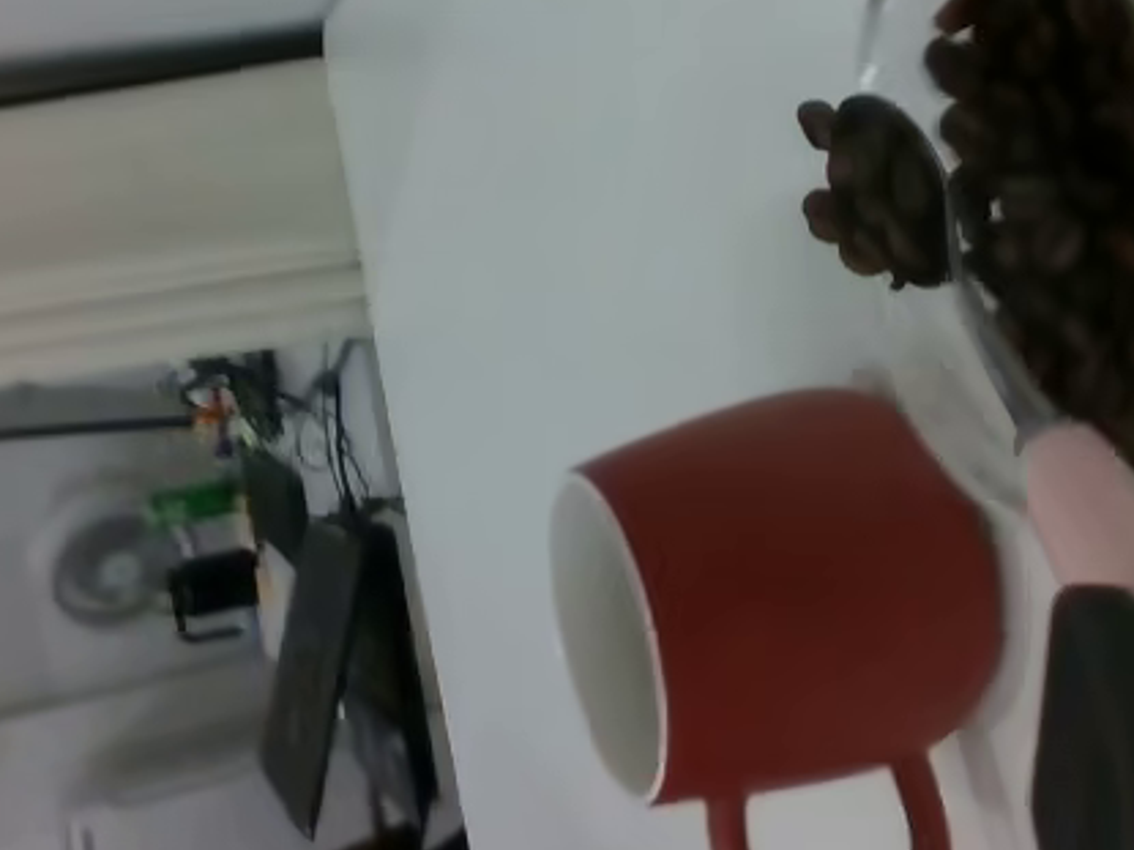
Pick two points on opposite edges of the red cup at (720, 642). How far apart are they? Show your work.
Real span ≈ 10.8 cm
Edge pixels: (564, 642), (998, 642)
Span in pixels = 998 − 564 = 434 px
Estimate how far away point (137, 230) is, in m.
0.994
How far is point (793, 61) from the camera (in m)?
0.447
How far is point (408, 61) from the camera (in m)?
0.838
